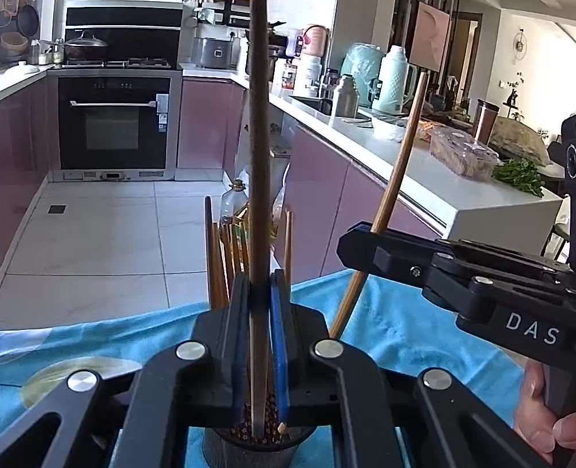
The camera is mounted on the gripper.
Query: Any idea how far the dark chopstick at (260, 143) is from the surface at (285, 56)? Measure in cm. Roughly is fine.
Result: 202 cm
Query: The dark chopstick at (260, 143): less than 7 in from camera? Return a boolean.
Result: true
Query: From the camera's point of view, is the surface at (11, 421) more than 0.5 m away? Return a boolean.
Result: false
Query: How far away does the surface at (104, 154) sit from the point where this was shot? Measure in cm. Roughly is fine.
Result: 209 cm
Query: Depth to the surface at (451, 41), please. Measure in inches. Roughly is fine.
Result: 134 in
